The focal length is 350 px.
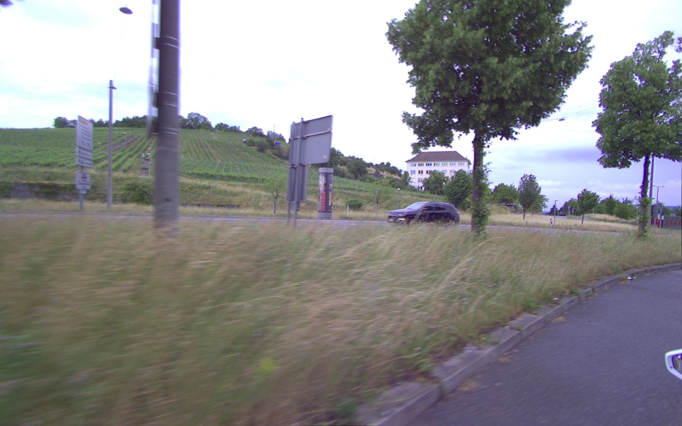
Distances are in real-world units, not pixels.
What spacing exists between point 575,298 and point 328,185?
95.7 ft

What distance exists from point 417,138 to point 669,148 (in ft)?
39.1

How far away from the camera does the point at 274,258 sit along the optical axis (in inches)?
210

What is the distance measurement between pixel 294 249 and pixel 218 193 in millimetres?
48805

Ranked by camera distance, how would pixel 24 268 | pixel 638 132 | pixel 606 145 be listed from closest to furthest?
pixel 24 268 → pixel 638 132 → pixel 606 145

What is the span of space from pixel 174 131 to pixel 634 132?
17.6 metres

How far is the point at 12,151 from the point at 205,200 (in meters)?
50.0

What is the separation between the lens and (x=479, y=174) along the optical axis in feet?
35.2

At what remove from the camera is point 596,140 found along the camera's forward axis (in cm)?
1578

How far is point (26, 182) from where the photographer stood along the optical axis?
45.0 metres

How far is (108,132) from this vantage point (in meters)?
31.8

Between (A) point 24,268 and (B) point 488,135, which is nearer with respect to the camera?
(A) point 24,268

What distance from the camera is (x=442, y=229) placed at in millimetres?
9605

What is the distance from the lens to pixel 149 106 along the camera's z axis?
16.1 ft

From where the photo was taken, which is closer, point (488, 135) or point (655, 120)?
point (488, 135)

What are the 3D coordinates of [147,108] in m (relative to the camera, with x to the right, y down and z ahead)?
(-2.81, -1.48, 5.01)

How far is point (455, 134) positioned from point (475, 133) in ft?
3.39

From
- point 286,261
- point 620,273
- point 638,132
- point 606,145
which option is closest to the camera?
point 286,261

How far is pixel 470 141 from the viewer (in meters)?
10.8

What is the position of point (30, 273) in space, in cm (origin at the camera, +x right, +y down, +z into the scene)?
(-310, 55, 345)

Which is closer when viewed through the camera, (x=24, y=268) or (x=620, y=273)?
(x=24, y=268)

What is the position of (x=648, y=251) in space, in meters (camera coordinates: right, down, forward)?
(10.59, 1.21, 12.17)

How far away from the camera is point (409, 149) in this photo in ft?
36.0
